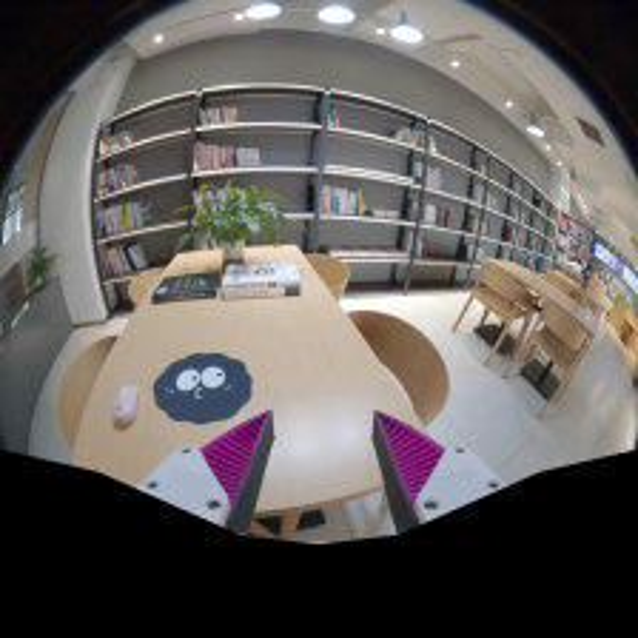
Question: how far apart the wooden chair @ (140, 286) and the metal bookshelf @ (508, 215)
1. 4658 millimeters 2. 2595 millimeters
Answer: 1. 4658 millimeters

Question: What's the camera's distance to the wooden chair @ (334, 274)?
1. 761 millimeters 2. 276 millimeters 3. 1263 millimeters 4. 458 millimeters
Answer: 3. 1263 millimeters

